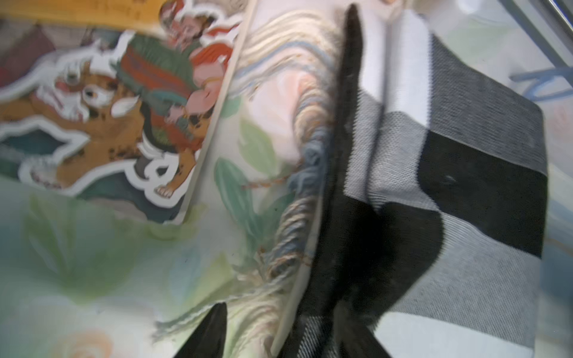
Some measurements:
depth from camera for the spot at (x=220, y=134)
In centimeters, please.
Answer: 14.8cm, roughly.
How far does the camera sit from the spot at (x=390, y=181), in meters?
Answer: 0.140m.
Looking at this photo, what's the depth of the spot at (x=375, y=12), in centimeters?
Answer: That's 17.4cm.
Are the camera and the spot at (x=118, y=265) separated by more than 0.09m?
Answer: yes
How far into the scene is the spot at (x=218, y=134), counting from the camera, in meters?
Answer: Approximately 0.148m.
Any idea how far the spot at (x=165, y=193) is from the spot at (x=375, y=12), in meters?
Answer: approx 0.218m
